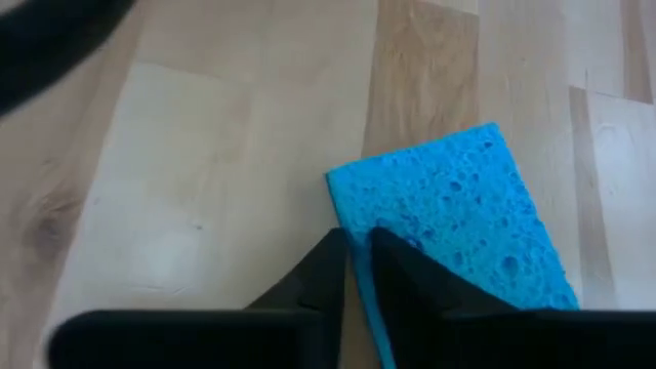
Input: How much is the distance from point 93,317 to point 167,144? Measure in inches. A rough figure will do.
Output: 3 in.
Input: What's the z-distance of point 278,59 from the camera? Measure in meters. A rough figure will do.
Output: 0.12 m.
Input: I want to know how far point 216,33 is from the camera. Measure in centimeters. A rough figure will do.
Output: 12 cm.
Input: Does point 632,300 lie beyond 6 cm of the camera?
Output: Yes.
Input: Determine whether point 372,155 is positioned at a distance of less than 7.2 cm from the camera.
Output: No.
